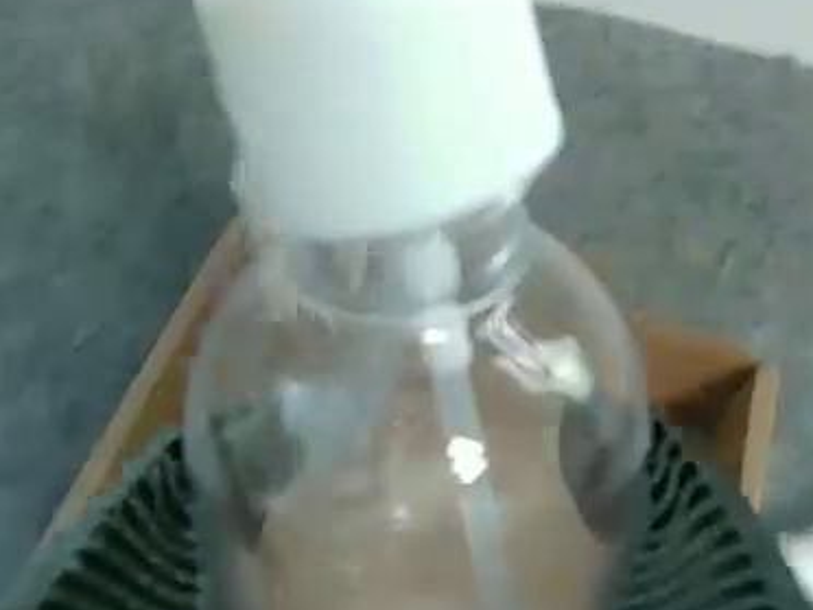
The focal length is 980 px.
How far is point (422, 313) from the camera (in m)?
0.087
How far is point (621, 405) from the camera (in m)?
0.101
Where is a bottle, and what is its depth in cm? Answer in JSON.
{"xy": [420, 429], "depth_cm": 8.8}
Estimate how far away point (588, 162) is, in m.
0.342
